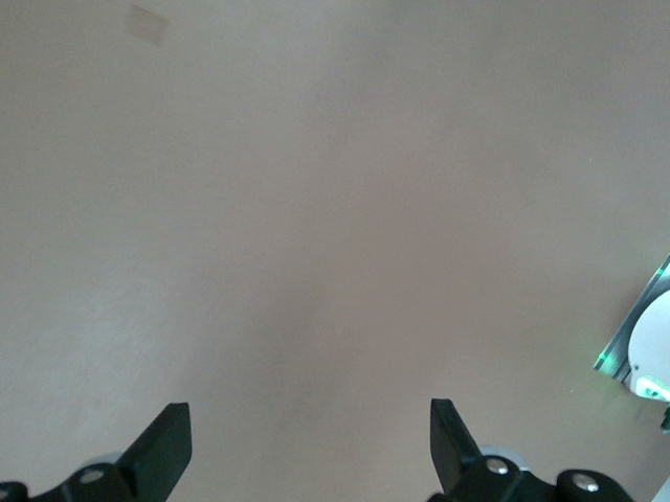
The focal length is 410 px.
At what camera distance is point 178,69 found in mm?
340

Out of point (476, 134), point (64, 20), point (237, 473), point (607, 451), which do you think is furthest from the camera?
point (607, 451)

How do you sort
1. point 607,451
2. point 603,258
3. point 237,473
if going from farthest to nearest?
1. point 607,451
2. point 603,258
3. point 237,473

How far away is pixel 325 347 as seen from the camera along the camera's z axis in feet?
1.433

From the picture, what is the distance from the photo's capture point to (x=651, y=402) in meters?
0.582

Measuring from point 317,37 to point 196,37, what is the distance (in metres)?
0.103

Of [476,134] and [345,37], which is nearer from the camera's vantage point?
[345,37]

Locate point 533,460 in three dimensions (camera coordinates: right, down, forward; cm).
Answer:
(26.9, 28.3, 55.4)

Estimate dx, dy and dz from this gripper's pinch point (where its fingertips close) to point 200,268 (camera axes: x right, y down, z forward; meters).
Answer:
(-0.121, -0.050, 0.221)

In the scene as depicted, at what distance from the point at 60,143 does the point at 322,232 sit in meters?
0.238

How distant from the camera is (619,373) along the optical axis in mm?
552

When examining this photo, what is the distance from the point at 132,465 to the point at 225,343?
0.304 metres

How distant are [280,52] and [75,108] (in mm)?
176

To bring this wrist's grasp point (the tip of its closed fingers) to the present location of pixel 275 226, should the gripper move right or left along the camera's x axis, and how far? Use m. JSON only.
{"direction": "left", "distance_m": 0.050}

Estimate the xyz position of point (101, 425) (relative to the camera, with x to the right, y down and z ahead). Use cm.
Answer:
(-23.7, 17.0, 40.2)

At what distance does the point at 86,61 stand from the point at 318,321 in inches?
12.16

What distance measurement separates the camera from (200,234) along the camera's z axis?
1.240 feet

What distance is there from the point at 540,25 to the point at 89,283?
1.640ft

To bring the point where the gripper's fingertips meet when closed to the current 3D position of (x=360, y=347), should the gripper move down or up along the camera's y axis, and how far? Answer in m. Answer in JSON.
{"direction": "down", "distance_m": 0.039}

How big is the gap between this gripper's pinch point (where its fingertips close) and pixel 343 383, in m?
0.300

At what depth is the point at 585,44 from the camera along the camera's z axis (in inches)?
16.41

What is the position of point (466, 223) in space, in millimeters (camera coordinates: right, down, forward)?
(138, -35, 438)

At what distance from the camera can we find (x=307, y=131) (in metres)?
0.376

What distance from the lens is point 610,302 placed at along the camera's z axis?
1.689 feet

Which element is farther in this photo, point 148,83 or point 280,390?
point 280,390

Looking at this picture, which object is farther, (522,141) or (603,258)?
(603,258)

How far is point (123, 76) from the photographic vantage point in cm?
33.2
